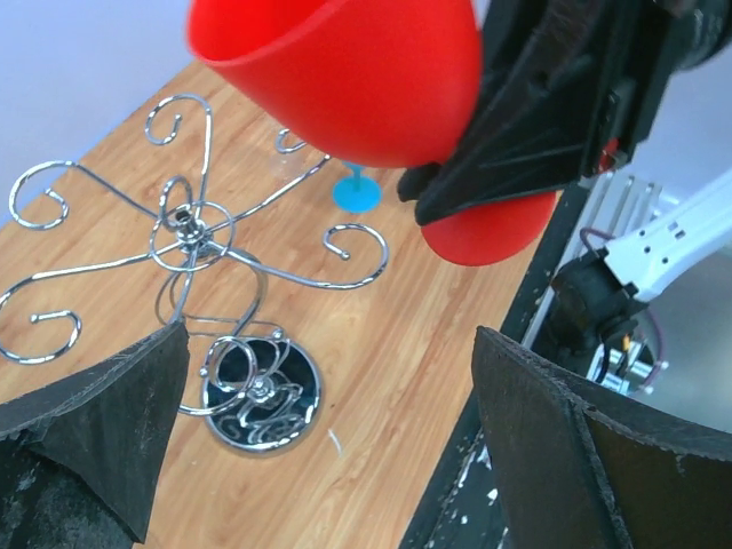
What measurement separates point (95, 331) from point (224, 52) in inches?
22.46

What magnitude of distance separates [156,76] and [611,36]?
2.830 feet

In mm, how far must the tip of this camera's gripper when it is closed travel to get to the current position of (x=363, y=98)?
72

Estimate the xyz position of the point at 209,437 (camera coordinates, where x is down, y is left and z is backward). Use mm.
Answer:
(189, 181, -558)

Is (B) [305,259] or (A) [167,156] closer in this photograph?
(B) [305,259]

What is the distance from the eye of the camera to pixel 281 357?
59.6 cm

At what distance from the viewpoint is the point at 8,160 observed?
0.678m

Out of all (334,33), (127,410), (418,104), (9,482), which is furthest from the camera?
(418,104)

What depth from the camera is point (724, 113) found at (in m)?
0.663

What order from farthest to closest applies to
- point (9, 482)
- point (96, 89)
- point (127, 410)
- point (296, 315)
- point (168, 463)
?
point (96, 89), point (296, 315), point (168, 463), point (127, 410), point (9, 482)

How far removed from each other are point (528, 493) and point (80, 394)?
0.095 meters

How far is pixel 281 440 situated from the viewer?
547 millimetres

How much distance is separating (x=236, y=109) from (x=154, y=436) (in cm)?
82.5

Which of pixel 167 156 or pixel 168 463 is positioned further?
pixel 167 156

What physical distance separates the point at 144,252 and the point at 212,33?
0.593 m

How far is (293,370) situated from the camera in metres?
0.590

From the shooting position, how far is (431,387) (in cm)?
60.3

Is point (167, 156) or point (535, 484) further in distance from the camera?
point (167, 156)

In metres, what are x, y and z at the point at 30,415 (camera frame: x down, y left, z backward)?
(0.023, 0.055, -0.077)

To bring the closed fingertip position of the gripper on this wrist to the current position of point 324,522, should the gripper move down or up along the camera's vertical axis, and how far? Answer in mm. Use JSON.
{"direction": "down", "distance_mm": 245}

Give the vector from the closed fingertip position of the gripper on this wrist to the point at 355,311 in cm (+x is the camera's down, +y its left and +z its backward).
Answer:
(3.0, 0.4, -50.4)

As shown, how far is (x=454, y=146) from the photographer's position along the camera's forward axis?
0.218 meters

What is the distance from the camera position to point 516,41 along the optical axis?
21.1cm

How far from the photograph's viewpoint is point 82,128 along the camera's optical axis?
2.511 feet

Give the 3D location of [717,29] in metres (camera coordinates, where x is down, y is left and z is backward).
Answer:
(-0.099, -0.141, -0.208)

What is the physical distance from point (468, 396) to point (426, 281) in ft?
0.536

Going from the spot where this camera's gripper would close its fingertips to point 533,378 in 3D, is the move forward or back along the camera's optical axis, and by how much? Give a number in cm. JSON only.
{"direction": "back", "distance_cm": 4.1}
